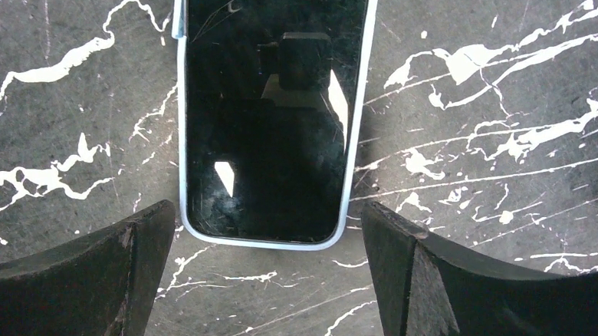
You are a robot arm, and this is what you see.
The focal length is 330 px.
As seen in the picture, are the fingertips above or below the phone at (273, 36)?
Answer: below
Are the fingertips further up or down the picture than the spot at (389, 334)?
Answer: up
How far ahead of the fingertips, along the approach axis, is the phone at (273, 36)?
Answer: 0.042 m
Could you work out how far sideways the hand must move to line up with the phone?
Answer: 0.004 m to the right
